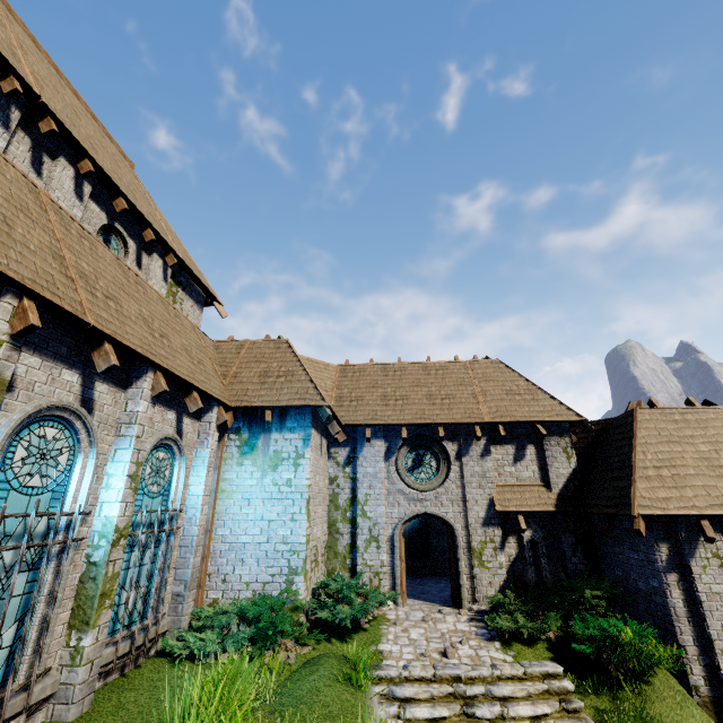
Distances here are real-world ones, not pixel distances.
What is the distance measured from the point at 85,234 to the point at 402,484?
11706 millimetres

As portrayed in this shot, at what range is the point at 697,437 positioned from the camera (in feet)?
35.7

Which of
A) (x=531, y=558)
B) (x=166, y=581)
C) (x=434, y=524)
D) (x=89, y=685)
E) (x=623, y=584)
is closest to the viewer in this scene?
(x=89, y=685)

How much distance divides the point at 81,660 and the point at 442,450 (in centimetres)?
1080

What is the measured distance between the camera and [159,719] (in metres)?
5.68

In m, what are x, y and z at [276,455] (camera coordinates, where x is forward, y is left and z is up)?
(10.93, 2.58, -2.85)

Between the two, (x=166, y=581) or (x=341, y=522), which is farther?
(x=341, y=522)

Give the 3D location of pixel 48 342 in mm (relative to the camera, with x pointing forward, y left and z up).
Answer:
(5820, 5047, 300)

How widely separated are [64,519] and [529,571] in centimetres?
1254

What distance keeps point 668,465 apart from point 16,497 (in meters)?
14.6

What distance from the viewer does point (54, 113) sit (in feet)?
28.6

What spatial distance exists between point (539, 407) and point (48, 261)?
14451mm

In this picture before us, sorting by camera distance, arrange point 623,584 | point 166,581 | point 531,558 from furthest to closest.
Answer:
point 531,558 > point 623,584 > point 166,581

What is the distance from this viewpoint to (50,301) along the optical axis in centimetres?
526

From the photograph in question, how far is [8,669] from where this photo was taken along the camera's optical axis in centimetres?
516

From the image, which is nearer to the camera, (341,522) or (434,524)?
(341,522)

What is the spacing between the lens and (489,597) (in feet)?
36.1

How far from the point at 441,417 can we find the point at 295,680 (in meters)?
8.72

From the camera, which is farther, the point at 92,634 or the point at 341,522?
the point at 341,522

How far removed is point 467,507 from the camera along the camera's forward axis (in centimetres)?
1252

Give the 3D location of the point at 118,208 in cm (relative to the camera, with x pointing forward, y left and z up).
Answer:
(1077, 725, 456)

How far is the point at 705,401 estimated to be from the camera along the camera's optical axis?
40.1 feet

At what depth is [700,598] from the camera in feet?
28.2
